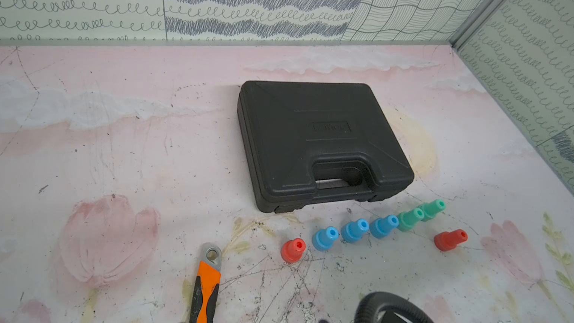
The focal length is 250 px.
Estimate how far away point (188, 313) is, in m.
0.290
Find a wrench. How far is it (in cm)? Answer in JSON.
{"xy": [206, 308], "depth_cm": 28.2}
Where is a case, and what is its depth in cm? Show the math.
Pixel: (322, 141)
Opposite edges: (318, 83), (332, 201)
Apparent span = sqrt((332 - 318)**2 + (201 - 83)**2) = 119 px
Actual span ~ 18.4 cm
Depth = focal length * actual span / apparent span = 250 * 18.4 / 119 = 38.7 cm
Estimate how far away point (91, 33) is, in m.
0.453
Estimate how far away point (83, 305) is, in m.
0.273
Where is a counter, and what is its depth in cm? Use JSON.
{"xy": [92, 150], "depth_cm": 35.2}
